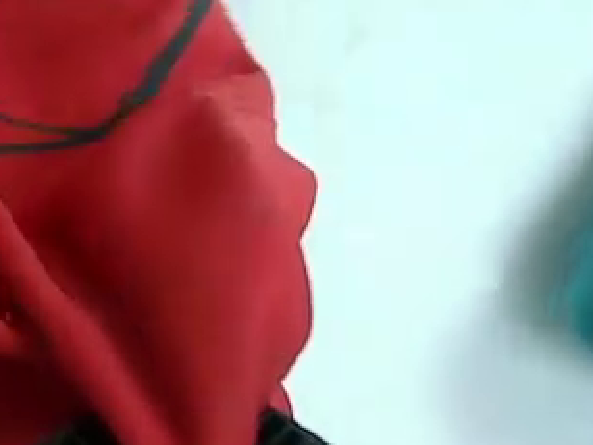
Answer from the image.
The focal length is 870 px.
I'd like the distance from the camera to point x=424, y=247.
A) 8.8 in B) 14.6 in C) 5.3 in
A) 8.8 in
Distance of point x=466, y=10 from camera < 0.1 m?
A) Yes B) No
B) No
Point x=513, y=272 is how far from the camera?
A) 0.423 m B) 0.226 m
B) 0.226 m
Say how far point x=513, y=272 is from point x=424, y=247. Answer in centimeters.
2.4 cm
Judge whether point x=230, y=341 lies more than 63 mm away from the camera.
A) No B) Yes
B) Yes
